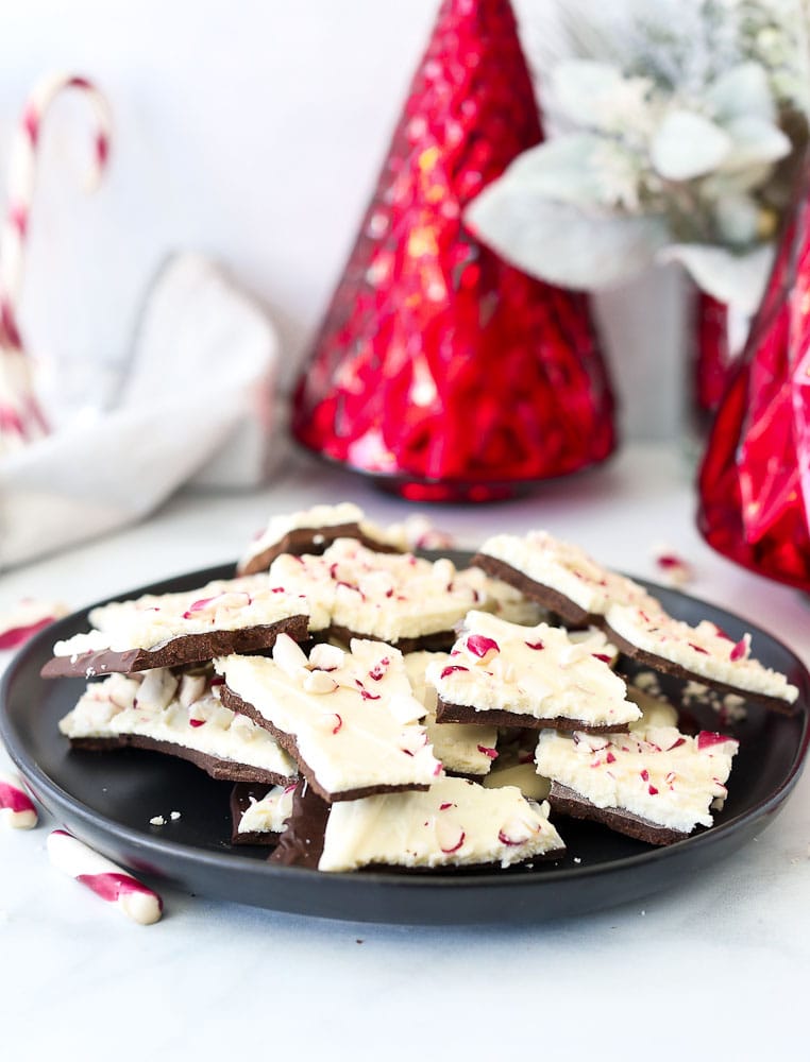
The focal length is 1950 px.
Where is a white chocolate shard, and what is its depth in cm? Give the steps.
Pixel: (185, 615)
Edges: (53, 647), (302, 598)
Apparent size = √((302 − 53)² + (647 − 598)²) = 254 px
True size ≈ 7.4 cm
Distance from the camera = focal length × true size / apparent size = 1950 × 7.4 / 254 = 56.8 cm
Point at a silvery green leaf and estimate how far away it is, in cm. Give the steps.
Pixel: (563, 237)
Edges: (466, 213), (653, 260)
Apparent size = √((653 − 466)² + (260 − 213)²) = 193 px
True size ≈ 7.9 cm
Distance from the camera = focal length × true size / apparent size = 1950 × 7.9 / 193 = 79.8 cm
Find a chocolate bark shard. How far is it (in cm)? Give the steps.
Pixel: (412, 810)
Edges: (283, 834), (555, 829)
Apparent size = √((555 − 283)² + (834 − 829)²) = 272 px
True size ≈ 7.1 cm
Distance from the camera = focal length × true size / apparent size = 1950 × 7.1 / 272 = 50.9 cm
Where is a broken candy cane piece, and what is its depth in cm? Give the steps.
Pixel: (104, 877)
Edges: (48, 838), (159, 917)
Apparent size = √((159 − 48)² + (917 − 838)²) = 136 px
True size ≈ 3.7 cm
Distance from the camera = focal length × true size / apparent size = 1950 × 3.7 / 136 = 53.1 cm
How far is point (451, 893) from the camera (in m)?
0.493
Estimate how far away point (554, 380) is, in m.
0.823
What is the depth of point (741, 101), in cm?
76.8
